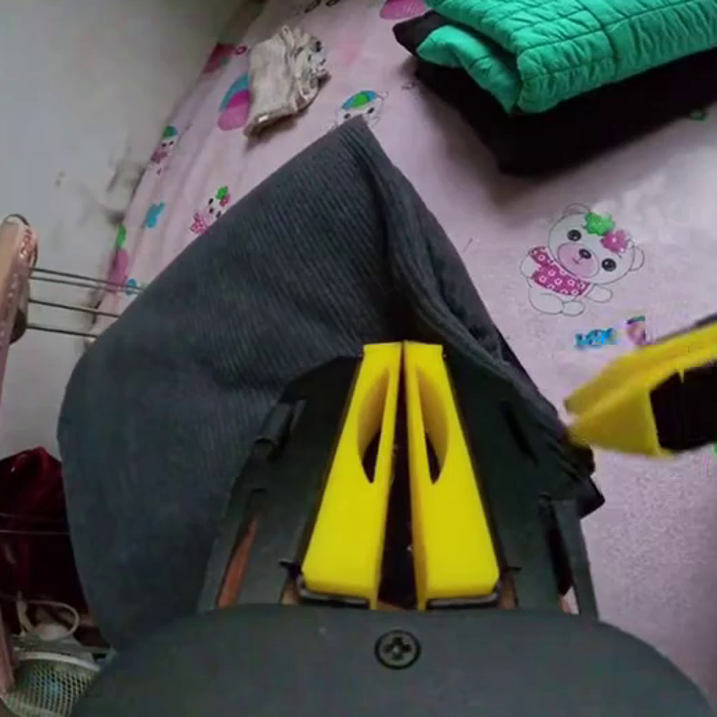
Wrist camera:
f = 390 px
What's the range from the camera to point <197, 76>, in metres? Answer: 1.156 m.
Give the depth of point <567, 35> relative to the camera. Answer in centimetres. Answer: 29.9 cm.
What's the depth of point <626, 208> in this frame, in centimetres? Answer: 40.8 cm.
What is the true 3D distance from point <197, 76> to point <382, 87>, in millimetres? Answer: 890 mm.
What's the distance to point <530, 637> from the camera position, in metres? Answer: 0.046 m.
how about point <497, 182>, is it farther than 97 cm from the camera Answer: No.
